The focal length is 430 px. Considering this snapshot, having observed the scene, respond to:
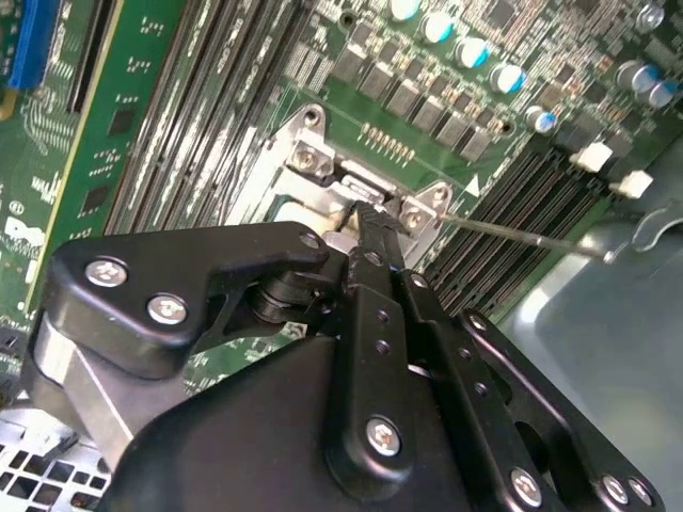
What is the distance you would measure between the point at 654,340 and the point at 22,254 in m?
0.236

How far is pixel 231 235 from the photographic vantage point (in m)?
0.096

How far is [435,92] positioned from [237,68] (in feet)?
0.217

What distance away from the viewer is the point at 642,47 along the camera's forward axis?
13.7 cm

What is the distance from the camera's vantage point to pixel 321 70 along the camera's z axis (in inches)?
5.47

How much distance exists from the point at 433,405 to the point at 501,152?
0.344ft

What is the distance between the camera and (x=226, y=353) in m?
0.201

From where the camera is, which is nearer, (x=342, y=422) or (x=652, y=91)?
(x=342, y=422)

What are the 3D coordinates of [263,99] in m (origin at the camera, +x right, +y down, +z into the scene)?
(-0.026, -0.052, 0.142)

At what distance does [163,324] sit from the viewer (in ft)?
0.215

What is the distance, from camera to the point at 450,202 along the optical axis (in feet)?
0.538

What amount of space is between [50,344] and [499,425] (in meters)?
0.078

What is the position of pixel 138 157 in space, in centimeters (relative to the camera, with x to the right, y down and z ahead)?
(-7.1, -3.4, 14.9)

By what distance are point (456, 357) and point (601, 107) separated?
0.114m

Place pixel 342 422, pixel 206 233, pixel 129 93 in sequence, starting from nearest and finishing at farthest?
pixel 342 422 → pixel 206 233 → pixel 129 93

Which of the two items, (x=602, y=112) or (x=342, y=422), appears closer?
(x=342, y=422)

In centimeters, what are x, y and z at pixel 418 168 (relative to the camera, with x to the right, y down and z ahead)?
(2.9, -3.2, 15.6)

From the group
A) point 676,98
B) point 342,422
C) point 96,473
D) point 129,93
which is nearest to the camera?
point 342,422

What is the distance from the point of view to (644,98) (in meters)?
0.142

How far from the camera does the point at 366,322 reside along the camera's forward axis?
8.7 centimetres

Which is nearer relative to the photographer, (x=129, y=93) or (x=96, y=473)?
(x=129, y=93)

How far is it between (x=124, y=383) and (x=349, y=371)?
0.117 feet

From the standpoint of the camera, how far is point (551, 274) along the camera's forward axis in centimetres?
18.1
